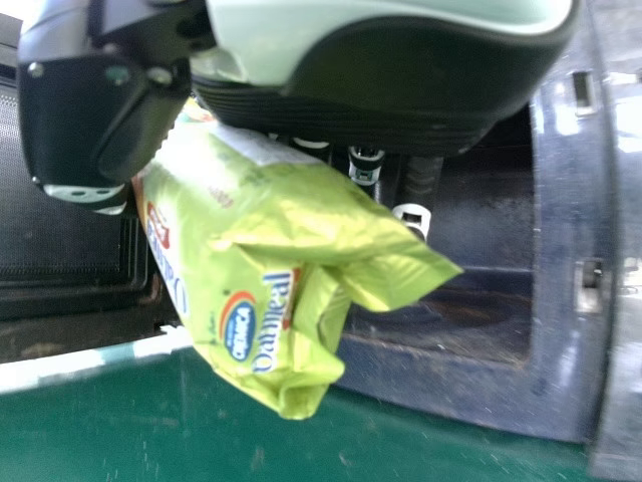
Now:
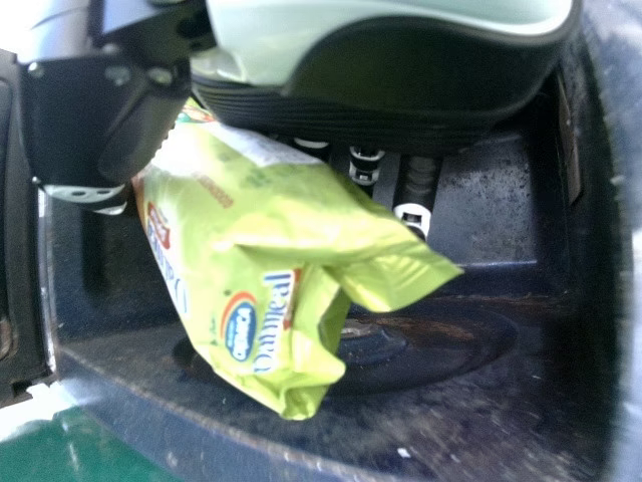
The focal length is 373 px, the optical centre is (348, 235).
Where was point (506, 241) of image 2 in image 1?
[521, 249]
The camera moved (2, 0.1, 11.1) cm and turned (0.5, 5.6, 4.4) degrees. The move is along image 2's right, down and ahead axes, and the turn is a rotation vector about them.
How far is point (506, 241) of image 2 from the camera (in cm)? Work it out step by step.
Match in image 1: (521, 249)
Lens distortion: too large to triangulate
Depth by eye ≈ 33.0 cm
